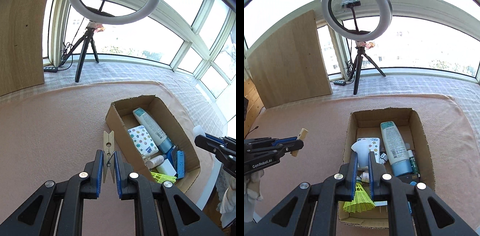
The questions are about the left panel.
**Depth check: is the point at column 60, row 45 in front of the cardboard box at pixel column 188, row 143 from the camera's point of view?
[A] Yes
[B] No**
B

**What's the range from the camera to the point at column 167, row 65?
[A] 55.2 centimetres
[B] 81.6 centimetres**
B

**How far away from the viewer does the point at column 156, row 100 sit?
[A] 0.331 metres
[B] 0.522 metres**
A

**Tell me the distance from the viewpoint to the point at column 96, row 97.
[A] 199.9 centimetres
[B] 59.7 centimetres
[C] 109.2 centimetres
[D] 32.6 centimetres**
D

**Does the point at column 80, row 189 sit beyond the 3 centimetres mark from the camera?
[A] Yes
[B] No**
A

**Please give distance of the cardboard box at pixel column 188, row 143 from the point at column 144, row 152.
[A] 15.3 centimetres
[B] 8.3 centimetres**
A

